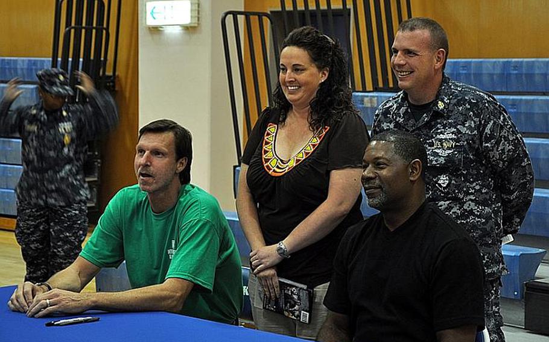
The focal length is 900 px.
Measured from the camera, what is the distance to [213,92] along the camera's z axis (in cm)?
735

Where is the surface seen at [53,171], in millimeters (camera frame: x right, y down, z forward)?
(-1094, 1, 4457)

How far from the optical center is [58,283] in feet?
8.95

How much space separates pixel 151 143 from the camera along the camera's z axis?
2.75m

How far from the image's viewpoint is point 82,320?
7.64 feet

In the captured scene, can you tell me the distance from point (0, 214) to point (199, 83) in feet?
7.72

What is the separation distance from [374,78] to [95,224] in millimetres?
3324

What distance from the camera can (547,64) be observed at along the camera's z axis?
5719 millimetres

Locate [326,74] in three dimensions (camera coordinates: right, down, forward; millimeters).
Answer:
(167, -309, 2875)

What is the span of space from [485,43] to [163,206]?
4.25 meters

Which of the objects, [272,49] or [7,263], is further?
[272,49]

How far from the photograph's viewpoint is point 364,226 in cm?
236

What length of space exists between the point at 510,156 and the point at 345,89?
22.7 inches

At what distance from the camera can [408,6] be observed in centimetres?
614

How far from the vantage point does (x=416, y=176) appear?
7.46 feet

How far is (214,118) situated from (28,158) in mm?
3015

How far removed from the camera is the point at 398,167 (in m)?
2.26

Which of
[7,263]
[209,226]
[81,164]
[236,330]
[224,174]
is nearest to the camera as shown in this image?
[236,330]

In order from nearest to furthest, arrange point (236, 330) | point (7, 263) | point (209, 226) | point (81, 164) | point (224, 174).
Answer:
point (236, 330)
point (209, 226)
point (81, 164)
point (7, 263)
point (224, 174)

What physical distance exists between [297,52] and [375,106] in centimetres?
305

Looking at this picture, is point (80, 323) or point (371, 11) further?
point (371, 11)

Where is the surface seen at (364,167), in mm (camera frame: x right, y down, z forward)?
(233, -9, 2340)

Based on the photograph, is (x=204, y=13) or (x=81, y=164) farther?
(x=204, y=13)
